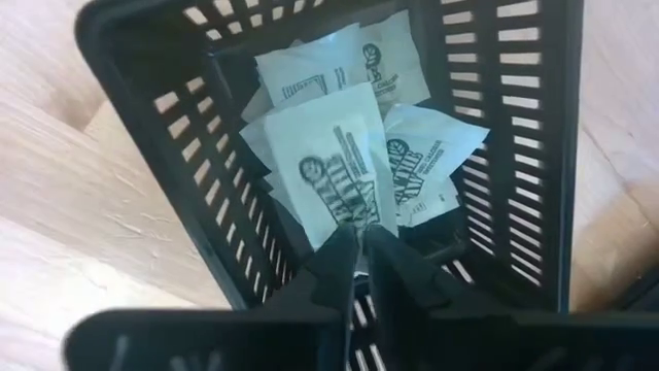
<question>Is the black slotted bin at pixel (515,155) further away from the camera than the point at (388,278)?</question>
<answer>Yes</answer>
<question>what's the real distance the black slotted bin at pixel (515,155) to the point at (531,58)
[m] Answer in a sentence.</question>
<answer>As the crow flies, the black slotted bin at pixel (515,155) to the point at (531,58) is 0.035m.</answer>
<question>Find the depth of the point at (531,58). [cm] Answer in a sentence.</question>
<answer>The point at (531,58) has a depth from the camera of 9.8cm.</answer>
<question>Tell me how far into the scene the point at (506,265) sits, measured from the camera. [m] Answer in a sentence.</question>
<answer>The z-distance from the camera to the point at (506,265) is 0.151m.</answer>
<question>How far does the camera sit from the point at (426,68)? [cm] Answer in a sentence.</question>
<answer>The range from the camera to the point at (426,68) is 13.5cm.</answer>
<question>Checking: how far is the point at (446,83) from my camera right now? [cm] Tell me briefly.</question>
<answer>The camera is separated from the point at (446,83) by 13.6cm.</answer>
